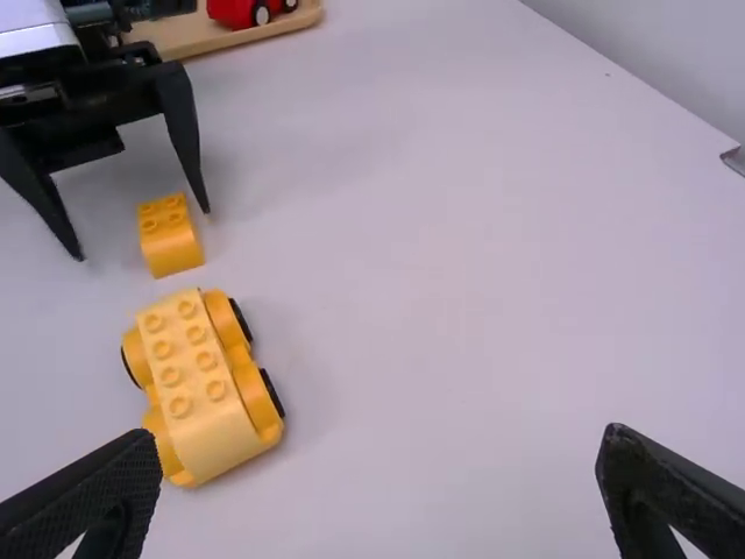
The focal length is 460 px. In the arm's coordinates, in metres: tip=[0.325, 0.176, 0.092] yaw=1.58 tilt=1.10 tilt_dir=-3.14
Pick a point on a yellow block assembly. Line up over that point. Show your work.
Yellow block assembly: pixel (215, 412)
Going straight down, the gripper lands at: (379, 544)
Gap right in the image ≈ -0.070 m
Gap up in the image ≈ 0.045 m
Image right, in the arm's axes = (cos(yaw), sin(yaw)) = (cos(1.58), sin(1.58)) = (-0.009, 1.000)
Image up, in the arm's axes = (-sin(yaw), cos(yaw)) = (-1.000, -0.009)
Move = gap right × image right + gap up × image up = -0.070 × (-0.009, 1.000) + 0.045 × (-1.000, -0.009) = (-0.044, -0.070) m
Goal = tip + move = (0.325, 0.176) + (-0.044, -0.070) = (0.281, 0.106) m
Distance to move = √((-0.044)² + (-0.070)²) = 0.083 m
Already lined up (within 0.02 m)? 0.083 ≥ 0.02, so no
